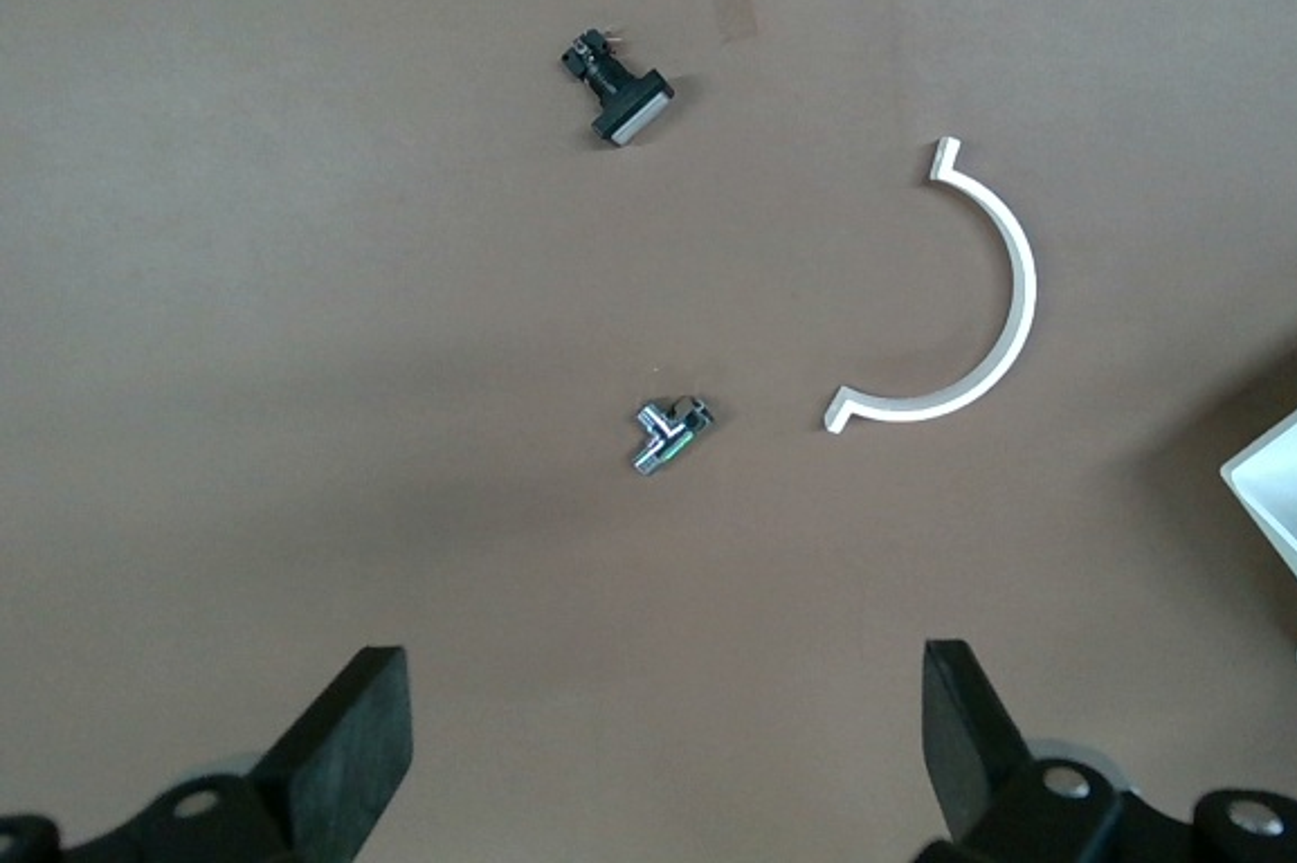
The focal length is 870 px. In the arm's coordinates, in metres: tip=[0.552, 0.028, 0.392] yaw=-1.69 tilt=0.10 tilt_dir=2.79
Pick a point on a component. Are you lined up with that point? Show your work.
Component: pixel (632, 104)
Spot straight below the gripper: (725, 313)
Gap right in the image ≈ -0.051 m
Gap up in the image ≈ 0.128 m
Image right, in the arm's axes = (cos(yaw), sin(yaw)) = (cos(-1.69), sin(-1.69)) = (-0.119, -0.993)
Image up, in the arm's axes = (-sin(yaw), cos(yaw)) = (0.993, -0.119)
Move = gap right × image right + gap up × image up = -0.051 × (-0.119, -0.993) + 0.128 × (0.993, -0.119) = (0.133, 0.035) m
Goal = tip + move = (0.552, 0.028) + (0.133, 0.035) = (0.685, 0.063) m
Distance to move = √(0.133² + 0.035²) = 0.138 m
Lined up (within 0.02 m)? 0.138 ≥ 0.02, so no
